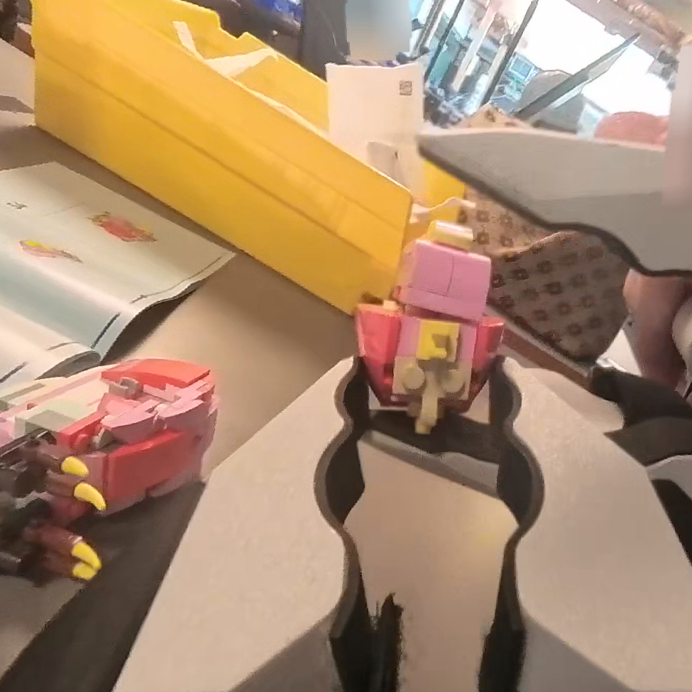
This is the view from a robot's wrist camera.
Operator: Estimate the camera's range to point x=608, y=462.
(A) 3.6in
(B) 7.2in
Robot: A
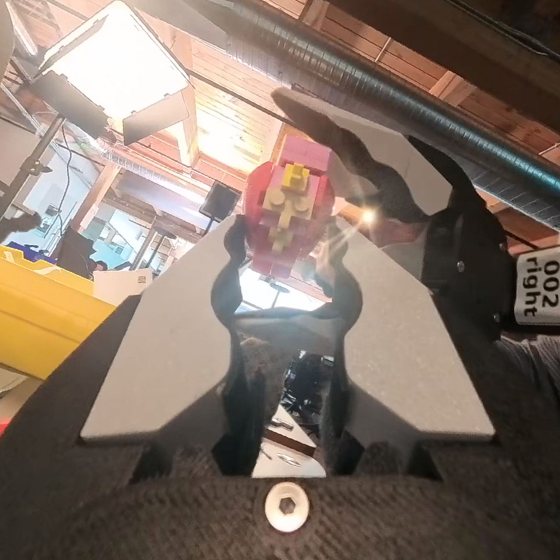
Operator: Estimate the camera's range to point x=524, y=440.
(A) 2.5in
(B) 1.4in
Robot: A
